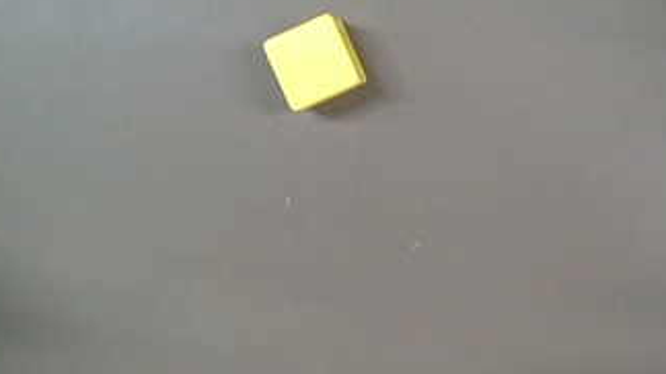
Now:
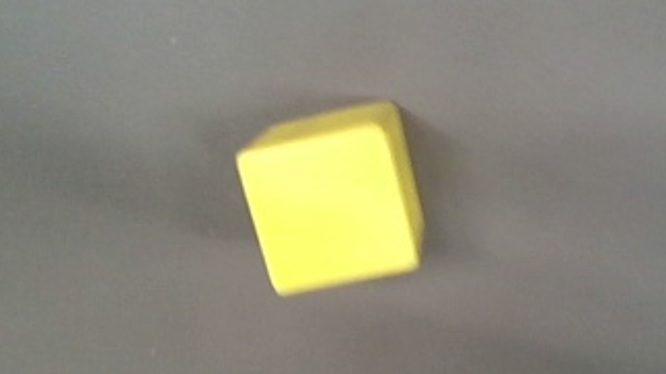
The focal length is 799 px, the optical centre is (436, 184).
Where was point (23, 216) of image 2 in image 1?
[155, 121]
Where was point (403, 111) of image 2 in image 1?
[346, 22]
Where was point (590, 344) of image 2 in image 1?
[476, 133]
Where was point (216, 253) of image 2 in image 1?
[261, 121]
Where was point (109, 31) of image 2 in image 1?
[189, 10]
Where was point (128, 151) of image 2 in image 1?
[206, 73]
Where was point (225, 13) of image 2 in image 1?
out of view
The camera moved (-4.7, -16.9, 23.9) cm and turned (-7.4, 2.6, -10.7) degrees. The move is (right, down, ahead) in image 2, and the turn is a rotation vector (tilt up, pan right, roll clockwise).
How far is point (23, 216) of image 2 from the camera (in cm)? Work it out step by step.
Same point in image 1: (155, 121)
Lens distortion: small
With the camera's turn undone = (155, 121) rotated by (7.4, -2.6, 10.7) degrees = (134, -43)
Disparity in y = -43 − 216 = -259 px
Pixels from centre = -43 − 184 = -227 px
Depth = (focal length × move down − pixels from centre × move ahead) / disparity = (799 × (-16.9) − (-227) × 23.9) / (-259) = (-13503.1 − (-5425.3)) / (-259) = -8077.8 / (-259) = 31.2 cm
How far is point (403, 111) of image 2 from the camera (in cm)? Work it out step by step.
Same point in image 1: (346, 22)
Lens distortion: small
With the camera's turn undone = (346, 22) rotated by (7.4, -2.6, 10.7) degrees = (348, -108)
Disparity in y = -108 − 111 = -219 px
Pixels from centre = -108 − 184 = -292 px
Depth = (focal length × move down − pixels from centre × move ahead) / disparity = (799 × (-16.9) − (-292) × 23.9) / (-219) = (-13503.1 − (-6978.8)) / (-219) = -6524.3 / (-219) = 29.8 cm
